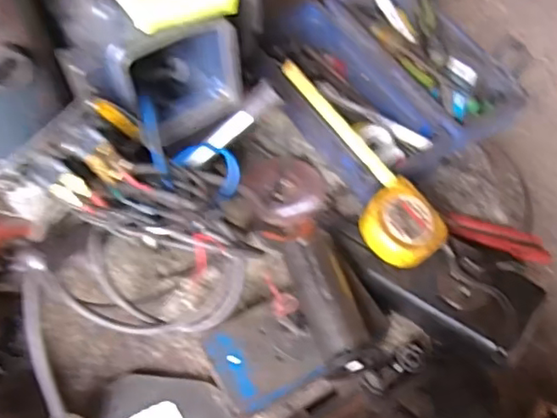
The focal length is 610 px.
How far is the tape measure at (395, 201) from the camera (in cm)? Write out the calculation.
Endpoints: (277, 68), (443, 246)
Actual span ≈ 24.6 cm
Span in the image = √((443 - 277)² + (246 - 68)²) = 243 px
Depth = focal length · actual span / span in the image = 610 · 24.6 / 243 = 61.8 cm
